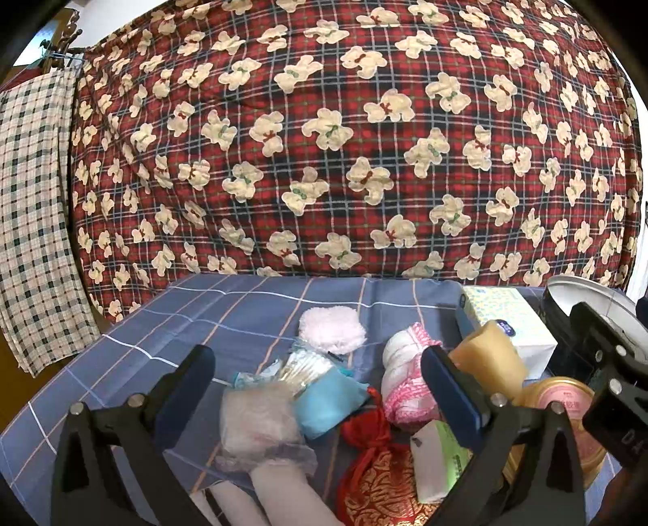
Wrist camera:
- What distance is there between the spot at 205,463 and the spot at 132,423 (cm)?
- 13.4 cm
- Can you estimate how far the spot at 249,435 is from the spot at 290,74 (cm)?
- 45.7 cm
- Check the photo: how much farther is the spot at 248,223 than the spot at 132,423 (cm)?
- 37.3 cm
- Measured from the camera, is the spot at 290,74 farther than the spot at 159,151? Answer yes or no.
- no
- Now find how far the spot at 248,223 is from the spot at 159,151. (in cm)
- 25.4 cm
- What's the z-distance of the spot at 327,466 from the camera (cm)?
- 13.9 cm
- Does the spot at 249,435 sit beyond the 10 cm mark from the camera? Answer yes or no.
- yes
